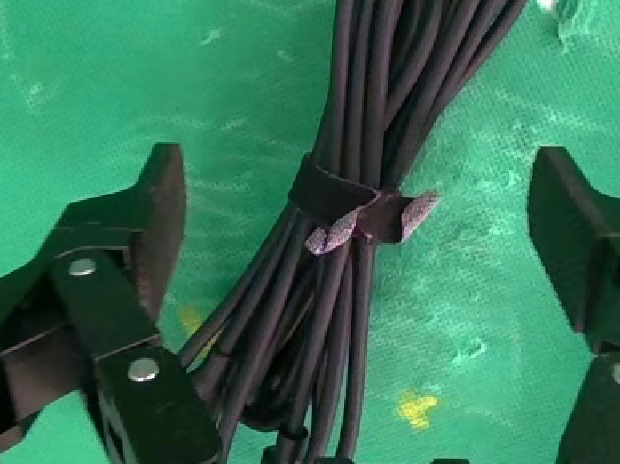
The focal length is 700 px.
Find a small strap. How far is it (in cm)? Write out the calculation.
Pixel: (362, 210)
Opposite edges: (289, 198), (411, 233)
Apparent size = √((411 - 289)² + (233 - 198)²) = 127 px
Actual size ≈ 3.1 cm
Distance from the camera = focal length × actual size / apparent size = 700 × 3.1 / 127 = 17.1 cm
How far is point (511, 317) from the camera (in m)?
0.19
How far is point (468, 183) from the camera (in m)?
0.18
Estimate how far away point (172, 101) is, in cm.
17.6
